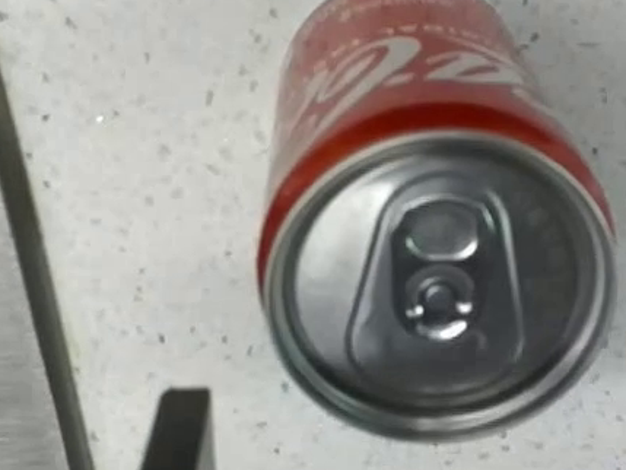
- Need depth of the spot at (50, 262) from the camera.
A. 15.6cm B. 29.4cm
- B.
- Estimate the real-world distance between the can located at (439, 272) and the spot at (507, 202). Answer in cm.
- 1.5cm.
- Going by depth from the camera, is the spot at (574, 264) the nearer one relative to the spot at (533, 29)?
A. Yes B. No
- A.
- If I'm looking through this camera, how far away is the can located at (439, 272)?
A. 16.3cm B. 3.8cm C. 7.9cm
- A.
- I need to know: is the spot at (507, 202) over 7cm from the camera?
A. No B. Yes
- B.
- What's farther from the viewpoint: the spot at (223, 454) or the spot at (482, 137)?
A. the spot at (482, 137) B. the spot at (223, 454)
- B.
- I'd like the distance from the camera to the spot at (528, 210).
A. 29.9cm B. 15.9cm
- B.
